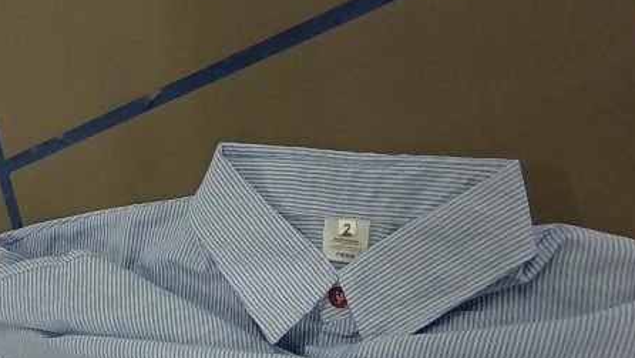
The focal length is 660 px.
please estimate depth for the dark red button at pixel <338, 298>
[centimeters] 35.3 centimeters
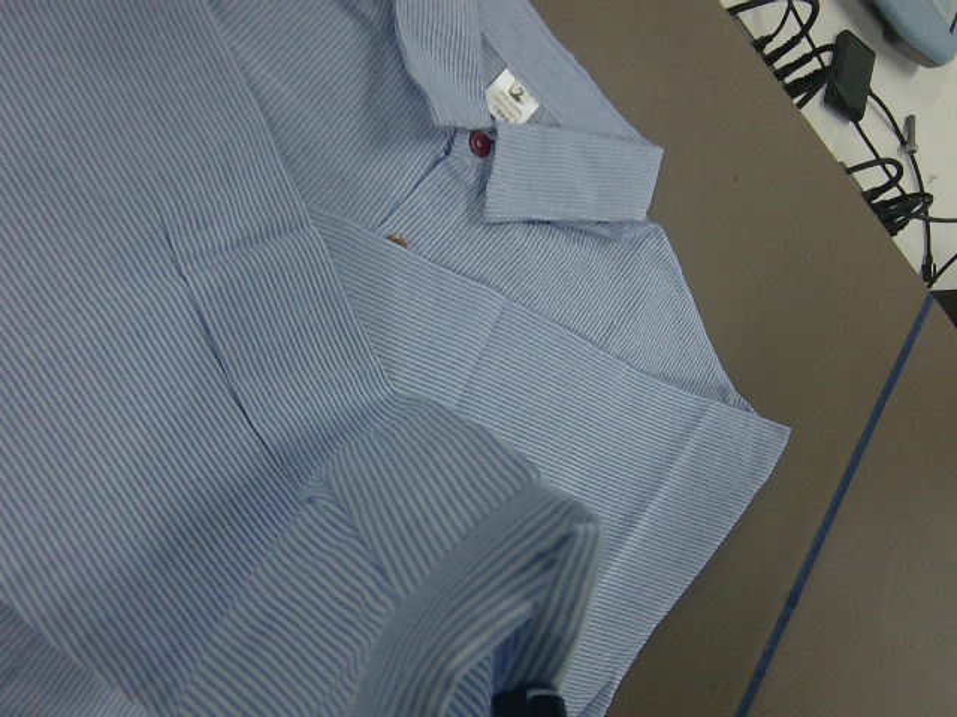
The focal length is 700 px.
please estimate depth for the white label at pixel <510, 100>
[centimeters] 35.6 centimeters
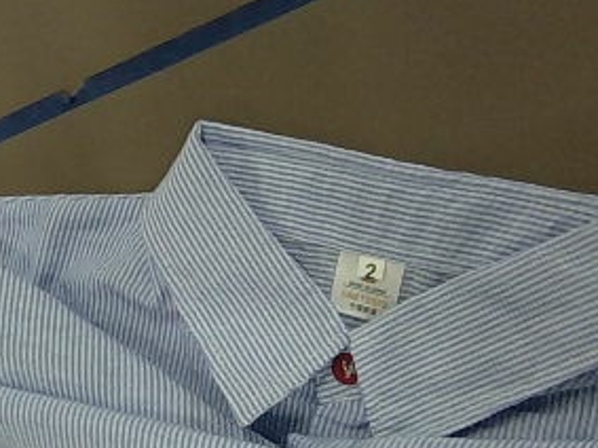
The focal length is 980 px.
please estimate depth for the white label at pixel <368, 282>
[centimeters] 34.9 centimeters
